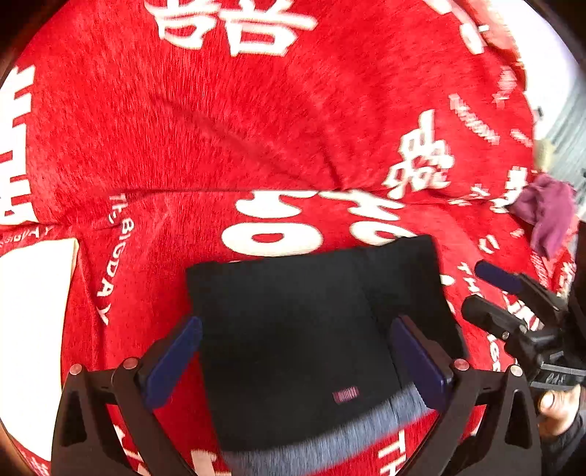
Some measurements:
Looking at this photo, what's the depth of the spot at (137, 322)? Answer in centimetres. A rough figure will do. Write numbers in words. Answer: Twenty centimetres
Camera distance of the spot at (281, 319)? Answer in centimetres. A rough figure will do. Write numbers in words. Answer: Eighteen centimetres
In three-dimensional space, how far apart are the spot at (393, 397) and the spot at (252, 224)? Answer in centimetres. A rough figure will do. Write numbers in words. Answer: Twenty-seven centimetres
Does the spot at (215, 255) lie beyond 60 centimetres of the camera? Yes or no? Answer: No
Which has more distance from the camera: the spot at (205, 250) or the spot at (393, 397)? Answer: The spot at (205, 250)
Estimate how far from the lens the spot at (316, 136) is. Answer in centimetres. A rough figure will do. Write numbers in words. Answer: Twenty-nine centimetres
